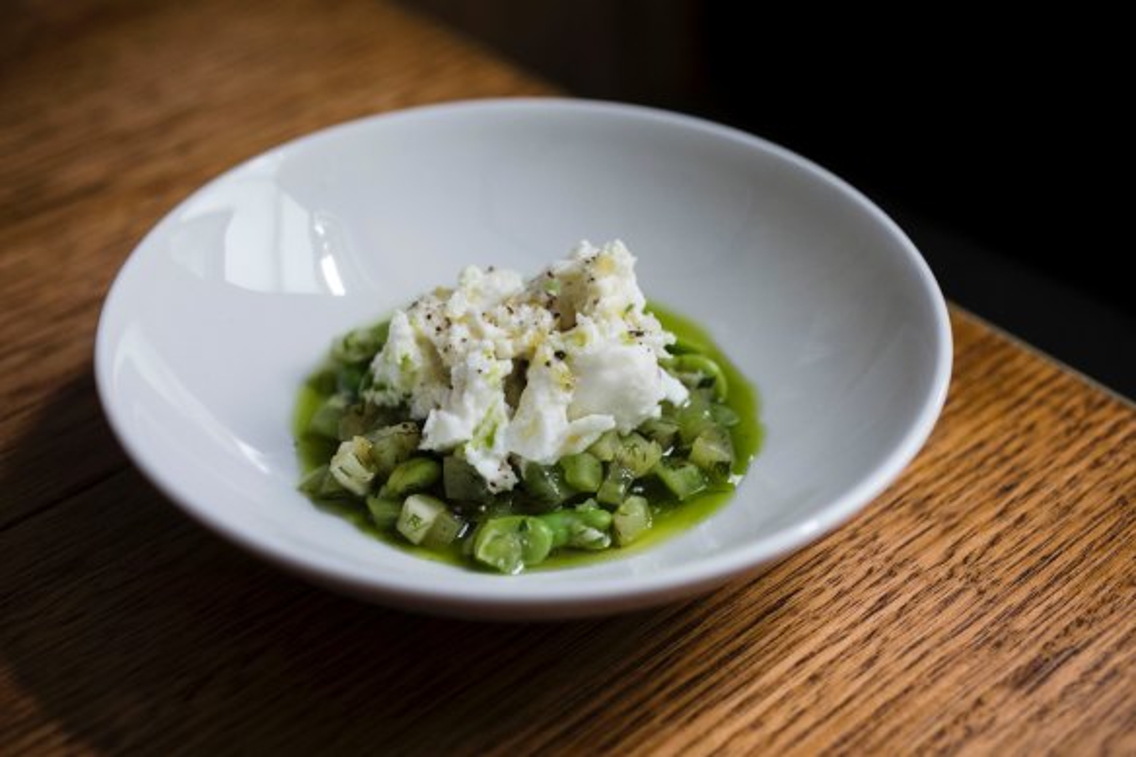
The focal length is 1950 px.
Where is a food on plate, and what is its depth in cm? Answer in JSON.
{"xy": [528, 417], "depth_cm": 48.7}
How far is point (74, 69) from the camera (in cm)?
72.8
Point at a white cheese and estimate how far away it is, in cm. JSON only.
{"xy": [530, 351], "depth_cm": 49.7}
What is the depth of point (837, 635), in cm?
46.2
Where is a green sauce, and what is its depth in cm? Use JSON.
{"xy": [565, 557], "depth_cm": 47.6}
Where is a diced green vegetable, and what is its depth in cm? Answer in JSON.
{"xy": [512, 543], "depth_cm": 47.0}
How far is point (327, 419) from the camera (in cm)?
52.1
